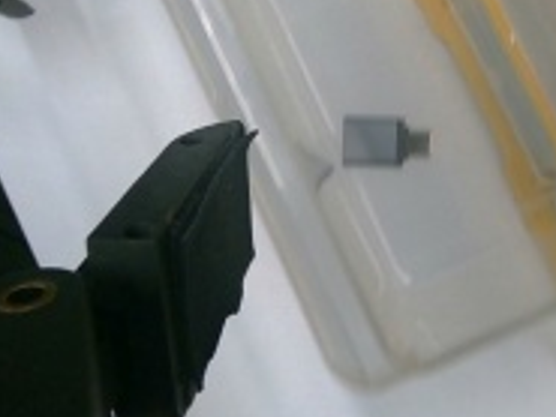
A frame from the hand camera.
Could you estimate how much farther the point at column 479, row 364 is from the camera than the point at column 142, row 202?
a: 12.6 in
b: 5.8 in
c: 18.6 in
d: 8.6 in
a

What is the Euclidean distance between the point at column 22, row 31 and the point at column 163, row 106?
a: 15.3 in
b: 2.1 in
c: 4.0 in
d: 7.8 in
c

What distance is there between the point at column 464, row 130 and the point at column 247, row 310?
a: 10.6 in
b: 4.6 in
c: 16.0 in
d: 7.0 in
d

Distance between the point at column 142, row 202 and the point at column 241, row 373 please
a: 9.4 in
b: 6.3 in
c: 21.1 in
d: 14.1 in
d

At what distance from the camera does the point at column 247, row 310 appear?
a: 11.0 in
b: 16.6 in
c: 7.3 in
b

Is the point at column 241, row 373 less than 8 in out from the lens?
a: No
b: Yes
a

